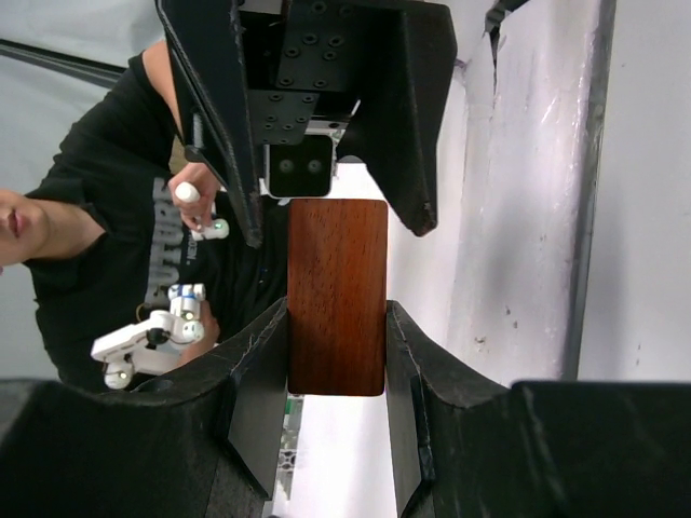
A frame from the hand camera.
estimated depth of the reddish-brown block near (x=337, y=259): 12.5 centimeters
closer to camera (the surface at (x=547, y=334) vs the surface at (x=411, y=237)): the surface at (x=547, y=334)
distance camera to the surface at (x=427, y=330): 39.8 centimeters
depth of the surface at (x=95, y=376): 89.6 centimeters
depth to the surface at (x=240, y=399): 7.7 centimeters
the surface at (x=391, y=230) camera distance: 50.8 centimeters
